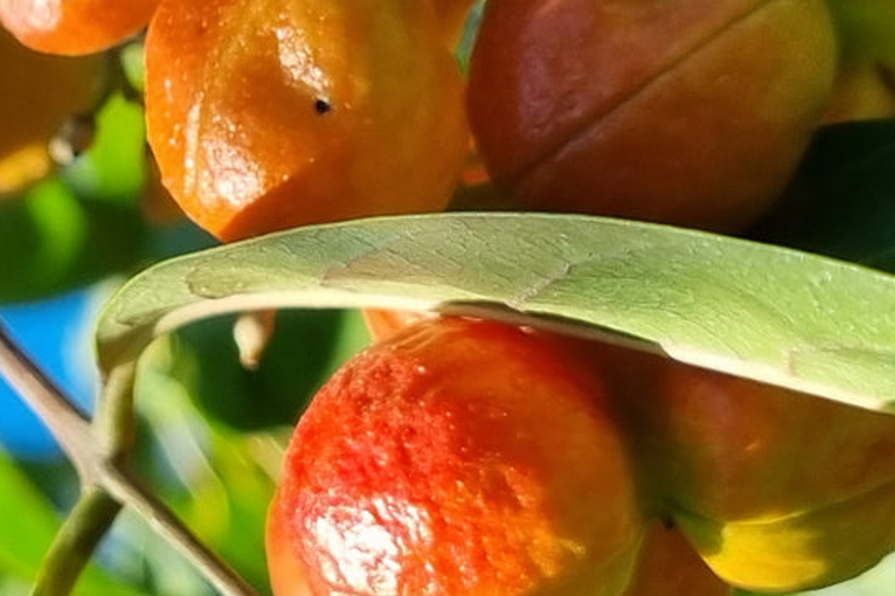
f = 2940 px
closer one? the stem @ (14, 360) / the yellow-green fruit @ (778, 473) It looks like the yellow-green fruit is nearer.
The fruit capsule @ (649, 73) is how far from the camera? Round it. The depth is 14 cm.
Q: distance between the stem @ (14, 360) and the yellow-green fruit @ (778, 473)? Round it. The distance is about 6 cm.
